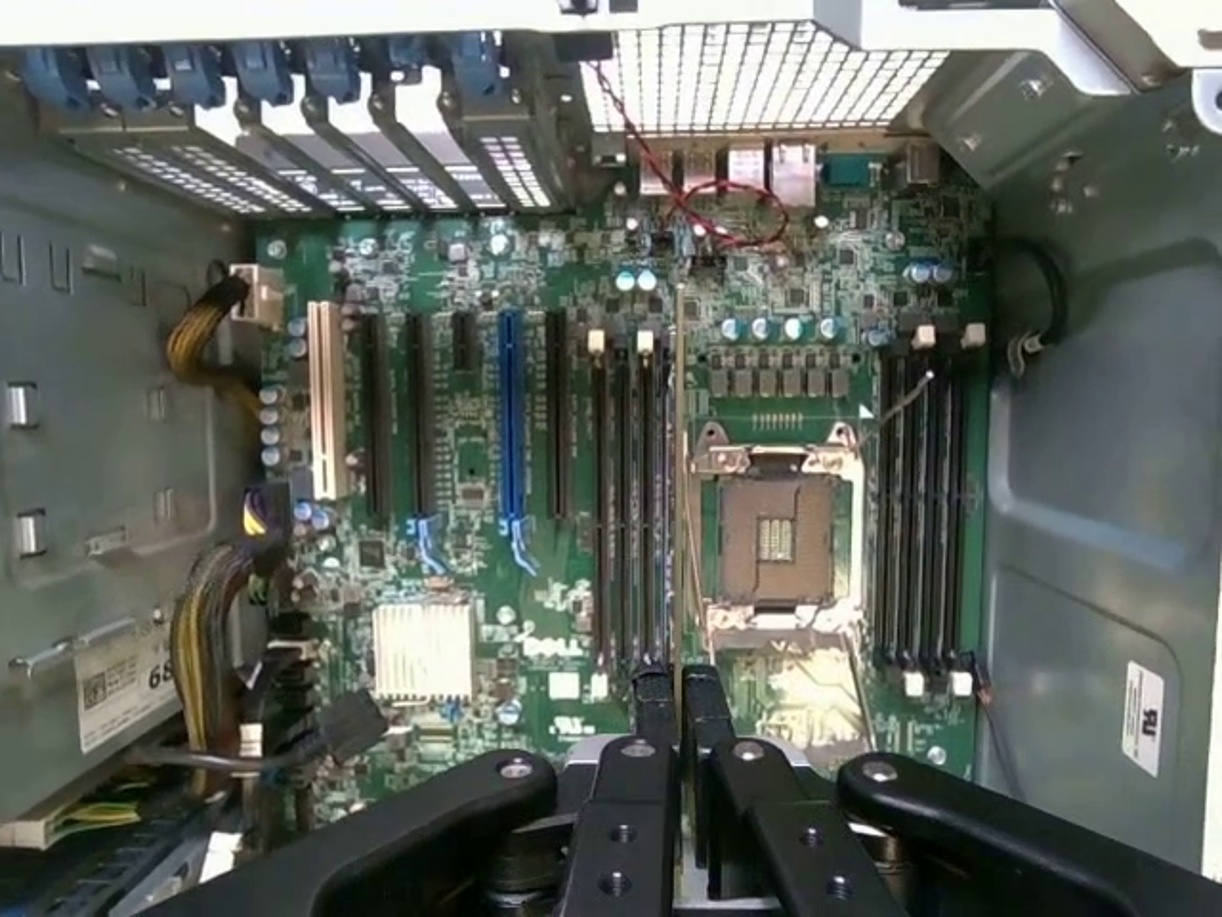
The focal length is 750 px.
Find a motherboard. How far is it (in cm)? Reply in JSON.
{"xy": [600, 444], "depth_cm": 33.0}
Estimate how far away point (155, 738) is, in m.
0.281
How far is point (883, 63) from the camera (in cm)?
22.5
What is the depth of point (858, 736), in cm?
33.6
